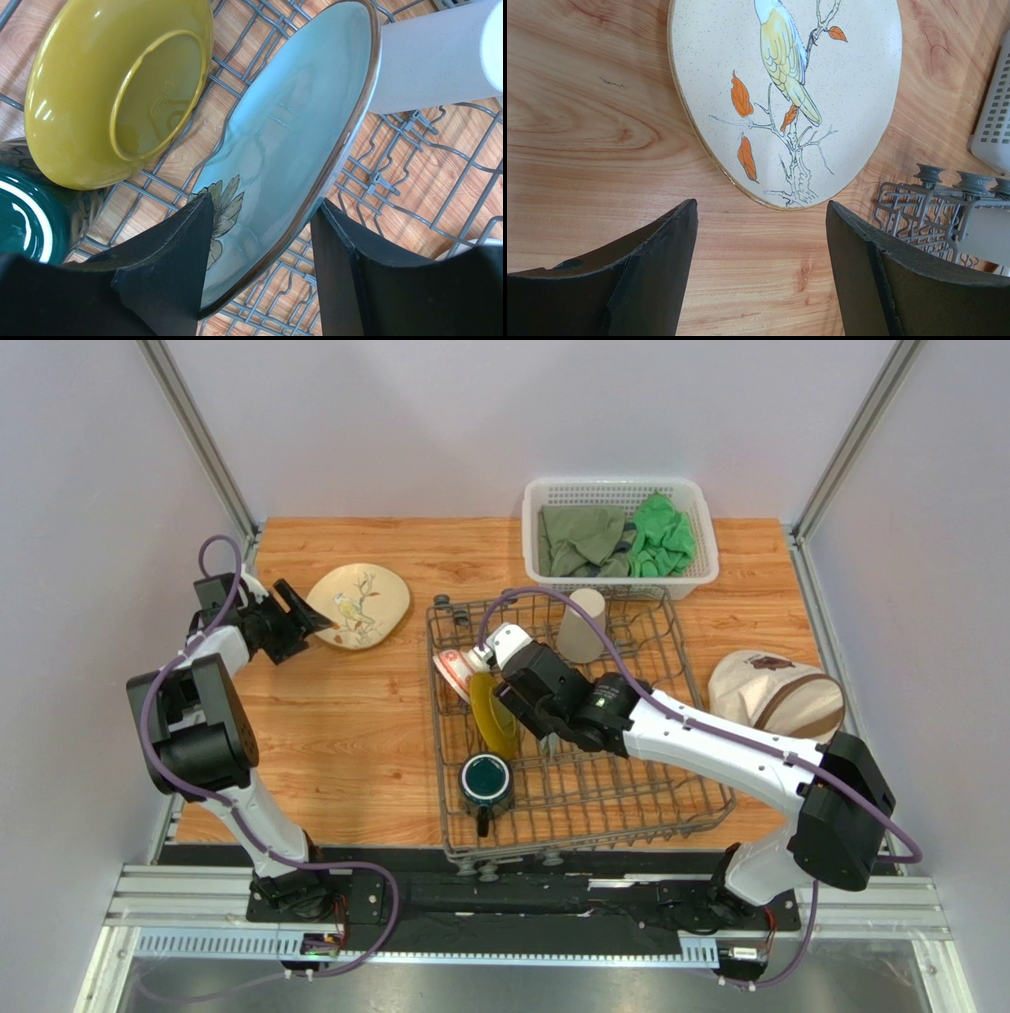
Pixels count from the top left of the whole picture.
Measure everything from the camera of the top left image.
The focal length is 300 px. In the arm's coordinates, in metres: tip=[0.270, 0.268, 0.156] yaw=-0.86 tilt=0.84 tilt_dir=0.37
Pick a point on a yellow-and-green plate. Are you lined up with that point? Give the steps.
Yellow-and-green plate: at (116, 91)
Where the gripper would land if lowered vertically: (258, 201)
Offset right in the picture ≈ -0.064 m
Offset up in the picture ≈ 0.055 m
Picture right, in the arm's axes = (cos(yaw), sin(yaw)) = (cos(-0.86), sin(-0.86)) = (0.652, -0.758)
Picture up, in the arm's axes = (-sin(yaw), cos(yaw)) = (0.758, 0.652)
Move = offset right × picture right + offset up × picture up = -0.064 × (0.652, -0.758) + 0.055 × (0.758, 0.652) = (0.000, 0.084) m
Goal = tip + move = (0.270, 0.268) + (0.000, 0.084) = (0.270, 0.352) m
Distance to move = √(0.000² + 0.084²) = 0.084 m
Lined up (within 0.02 m)? 0.084 ≥ 0.02, so no
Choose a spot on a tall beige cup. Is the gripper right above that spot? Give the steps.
Tall beige cup: at (455, 59)
Where the gripper would land if lowered vertically: (258, 201)
Offset right in the picture ≈ 0.142 m
Offset up in the picture ≈ 0.081 m
Picture right, in the arm's axes = (cos(yaw), sin(yaw)) = (cos(-0.86), sin(-0.86)) = (0.652, -0.758)
Picture up, in the arm's axes = (-sin(yaw), cos(yaw)) = (0.758, 0.652)
Move = offset right × picture right + offset up × picture up = 0.142 × (0.652, -0.758) + 0.081 × (0.758, 0.652) = (0.154, -0.055) m
Goal = tip + move = (0.270, 0.268) + (0.154, -0.055) = (0.424, 0.213) m
Distance to move = √(0.154² + (-0.055)²) = 0.164 m
Lined up (within 0.02 m)? 0.164 ≥ 0.02, so no
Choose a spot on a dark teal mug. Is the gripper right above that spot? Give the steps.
Dark teal mug: at (1, 210)
Where the gripper would land if lowered vertically: (258, 201)
Offset right in the picture ≈ -0.125 m
Offset up in the picture ≈ -0.004 m
Picture right, in the arm's axes = (cos(yaw), sin(yaw)) = (cos(-0.86), sin(-0.86)) = (0.652, -0.758)
Picture up, in the arm's axes = (-sin(yaw), cos(yaw)) = (0.758, 0.652)
Move = offset right × picture right + offset up × picture up = -0.125 × (0.652, -0.758) + (-0.004) × (0.758, 0.652) = (-0.085, 0.092) m
Goal = tip + move = (0.270, 0.268) + (-0.085, 0.092) = (0.185, 0.360) m
Distance to move = √((-0.085)² + 0.092²) = 0.125 m
Lined up (within 0.02 m)? 0.125 ≥ 0.02, so no
